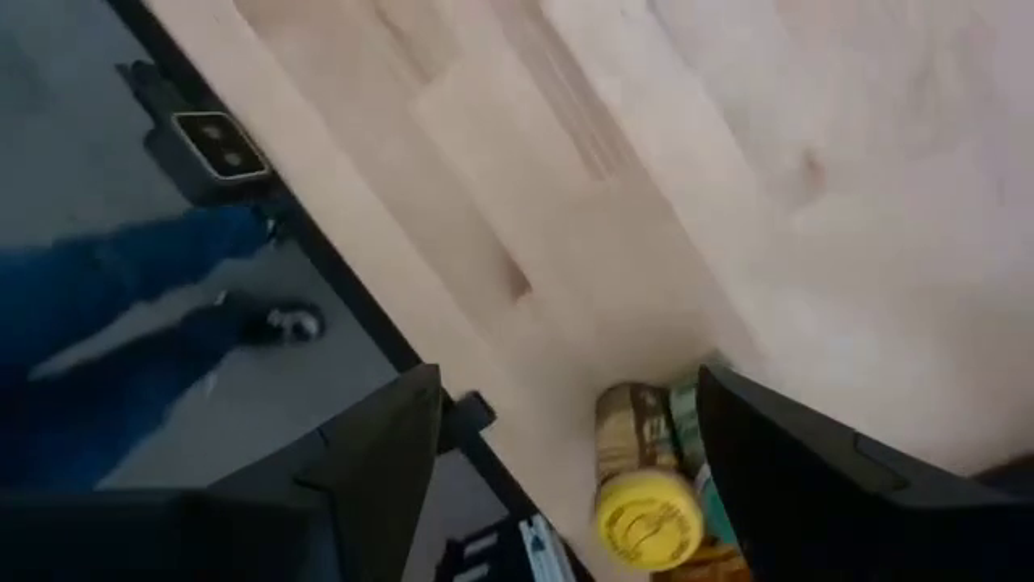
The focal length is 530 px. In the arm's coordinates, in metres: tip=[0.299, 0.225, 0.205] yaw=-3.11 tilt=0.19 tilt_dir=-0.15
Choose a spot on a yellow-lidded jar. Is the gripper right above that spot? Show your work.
Yellow-lidded jar: at (643, 514)
Going straight down, the gripper lands at: (606, 213)
Error right in the picture ≈ 0.027 m
Error up in the picture ≈ -0.118 m
Picture right, in the arm's axes = (cos(yaw), sin(yaw)) = (cos(-3.11), sin(-3.11)) = (-1.000, -0.032)
Picture up, in the arm's axes = (-sin(yaw), cos(yaw)) = (0.032, -1.000)
Move = error right × picture right + error up × picture up = 0.027 × (-1.000, -0.032) + (-0.118) × (0.032, -1.000) = (-0.031, 0.117) m
New position = tip + move = (0.299, 0.225) + (-0.031, 0.117) = (0.268, 0.342) m
Length of the move = √((-0.031)² + 0.117²) = 0.121 m
Lined up (within 0.02 m)? 0.121 ≥ 0.02, so no
